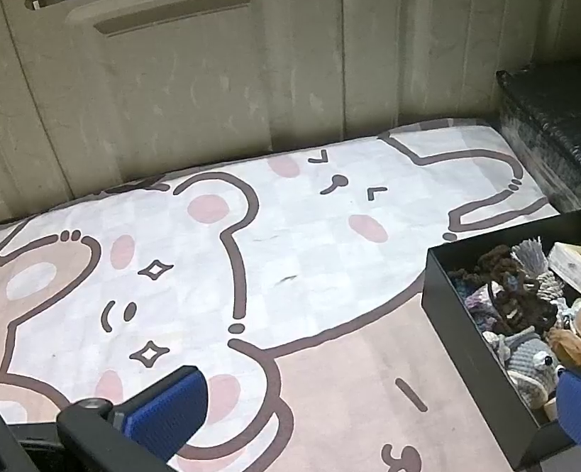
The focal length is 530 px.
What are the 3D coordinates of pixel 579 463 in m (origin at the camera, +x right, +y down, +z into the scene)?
(0.208, 0.171, 0.323)

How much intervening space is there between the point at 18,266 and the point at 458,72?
0.573m

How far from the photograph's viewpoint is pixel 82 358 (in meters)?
0.452

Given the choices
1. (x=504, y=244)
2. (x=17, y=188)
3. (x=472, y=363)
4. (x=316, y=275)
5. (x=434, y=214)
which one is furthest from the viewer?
(x=17, y=188)

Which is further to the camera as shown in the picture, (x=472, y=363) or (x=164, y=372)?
(x=164, y=372)

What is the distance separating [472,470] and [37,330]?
1.365ft

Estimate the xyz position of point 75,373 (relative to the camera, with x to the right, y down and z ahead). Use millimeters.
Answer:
(-198, 121, 441)

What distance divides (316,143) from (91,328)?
1.131 feet

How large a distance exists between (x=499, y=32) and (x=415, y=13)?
0.392 feet

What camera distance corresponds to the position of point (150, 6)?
48.6 centimetres

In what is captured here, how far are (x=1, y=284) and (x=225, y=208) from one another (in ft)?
0.904

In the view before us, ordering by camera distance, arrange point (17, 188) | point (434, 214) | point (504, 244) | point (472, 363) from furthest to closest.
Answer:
point (17, 188) → point (434, 214) → point (504, 244) → point (472, 363)

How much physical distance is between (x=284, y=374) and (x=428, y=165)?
1.006ft

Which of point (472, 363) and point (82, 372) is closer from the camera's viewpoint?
point (472, 363)

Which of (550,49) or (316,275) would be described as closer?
(316,275)

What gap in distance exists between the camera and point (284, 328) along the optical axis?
452 millimetres

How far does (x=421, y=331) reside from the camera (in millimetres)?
433

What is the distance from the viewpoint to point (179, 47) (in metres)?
0.524

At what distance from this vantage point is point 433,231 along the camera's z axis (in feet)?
1.708

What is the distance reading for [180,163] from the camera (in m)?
0.627

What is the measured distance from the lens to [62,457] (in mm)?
91

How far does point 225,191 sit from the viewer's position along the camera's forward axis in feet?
1.935

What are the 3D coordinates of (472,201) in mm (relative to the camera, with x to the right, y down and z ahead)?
(194, -37, 544)
